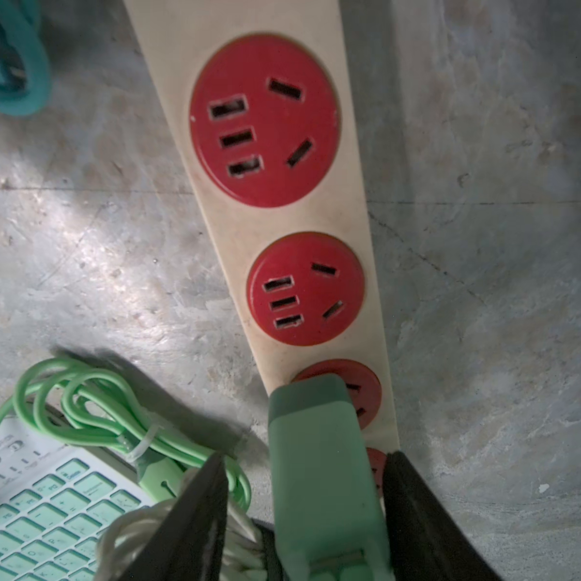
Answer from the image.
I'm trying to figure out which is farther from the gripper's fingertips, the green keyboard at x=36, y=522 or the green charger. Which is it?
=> the green keyboard
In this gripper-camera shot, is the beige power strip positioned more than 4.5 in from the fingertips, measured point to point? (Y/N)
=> N
